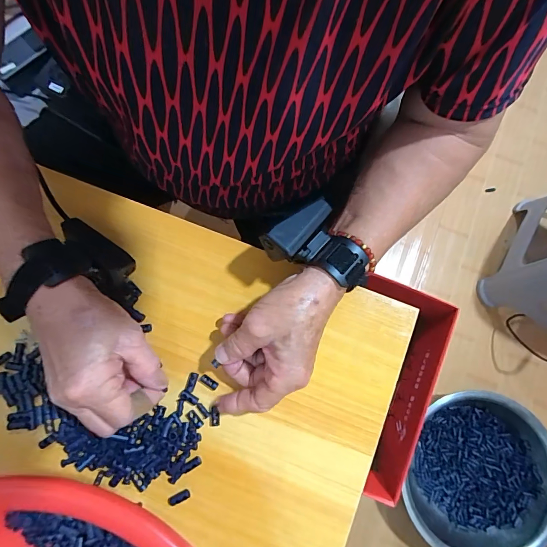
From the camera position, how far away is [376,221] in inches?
12.07

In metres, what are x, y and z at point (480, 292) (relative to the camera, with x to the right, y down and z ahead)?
(0.520, 0.049, 0.873)

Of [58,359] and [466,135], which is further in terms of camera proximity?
[466,135]

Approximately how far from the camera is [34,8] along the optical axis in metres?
0.258

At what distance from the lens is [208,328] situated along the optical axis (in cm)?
36.3

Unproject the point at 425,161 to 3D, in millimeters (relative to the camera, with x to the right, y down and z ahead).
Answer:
(133, -98, 303)

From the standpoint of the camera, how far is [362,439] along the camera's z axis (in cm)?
34.2

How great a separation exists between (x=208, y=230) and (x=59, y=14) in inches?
8.24

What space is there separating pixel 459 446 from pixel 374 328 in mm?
637

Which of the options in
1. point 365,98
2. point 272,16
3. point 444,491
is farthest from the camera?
point 444,491

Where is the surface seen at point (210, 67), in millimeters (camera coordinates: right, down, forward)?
(-46, -152, 257)

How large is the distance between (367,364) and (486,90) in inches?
10.21

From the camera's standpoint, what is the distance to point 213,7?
0.217 meters

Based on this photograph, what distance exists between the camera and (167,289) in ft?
1.216

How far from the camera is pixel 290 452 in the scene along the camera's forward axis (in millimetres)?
342

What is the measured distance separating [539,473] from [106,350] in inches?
36.43

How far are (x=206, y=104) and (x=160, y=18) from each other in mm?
69

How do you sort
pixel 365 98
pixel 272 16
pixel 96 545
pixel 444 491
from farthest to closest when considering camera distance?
pixel 444 491 > pixel 96 545 > pixel 365 98 > pixel 272 16

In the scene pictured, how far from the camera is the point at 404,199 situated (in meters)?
0.306

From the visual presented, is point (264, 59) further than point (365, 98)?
No

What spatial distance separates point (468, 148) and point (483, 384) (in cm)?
75.6

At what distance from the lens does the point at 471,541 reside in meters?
0.761

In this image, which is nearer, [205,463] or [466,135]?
[466,135]
